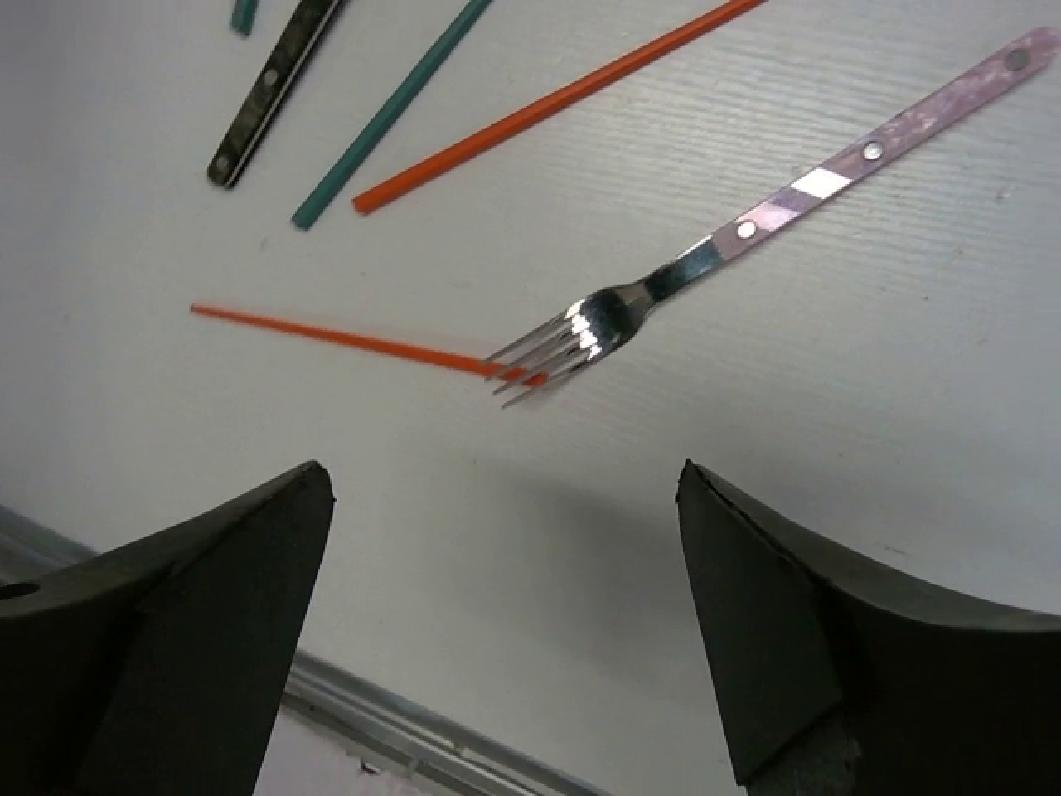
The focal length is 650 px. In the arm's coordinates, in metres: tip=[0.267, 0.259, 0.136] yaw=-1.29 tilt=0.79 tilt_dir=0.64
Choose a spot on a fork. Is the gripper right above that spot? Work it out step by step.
Fork: at (663, 281)
Where the gripper would land: (617, 404)
Offset right in the image ≈ 0.017 m
Offset up in the image ≈ 0.049 m
Image right, in the arm's axes = (cos(yaw), sin(yaw)) = (cos(-1.29), sin(-1.29)) = (0.277, -0.961)
Image up, in the arm's axes = (-sin(yaw), cos(yaw)) = (0.961, 0.277)
Move = offset right · image right + offset up · image up = 0.017 · (0.277, -0.961) + 0.049 · (0.961, 0.277) = (0.052, -0.003) m
Goal = tip + move = (0.267, 0.259) + (0.052, -0.003) = (0.319, 0.256) m
Length of the move = √(0.052² + (-0.003)²) = 0.052 m
Lined up (within 0.02 m)? 0.052 ≥ 0.02, so no
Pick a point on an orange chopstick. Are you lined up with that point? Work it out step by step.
Orange chopstick: at (348, 337)
Where the gripper would land: (617, 404)
Offset right in the image ≈ -0.125 m
Offset up in the image ≈ 0.025 m
Image right, in the arm's axes = (cos(yaw), sin(yaw)) = (cos(-1.29), sin(-1.29)) = (0.277, -0.961)
Image up, in the arm's axes = (-sin(yaw), cos(yaw)) = (0.961, 0.277)
Move = offset right · image right + offset up · image up = -0.125 · (0.277, -0.961) + 0.025 · (0.961, 0.277) = (-0.011, 0.127) m
Goal = tip + move = (0.267, 0.259) + (-0.011, 0.127) = (0.256, 0.386) m
Length of the move = √((-0.011)² + 0.127²) = 0.127 m
Lined up (within 0.02 m)? 0.127 ≥ 0.02, so no
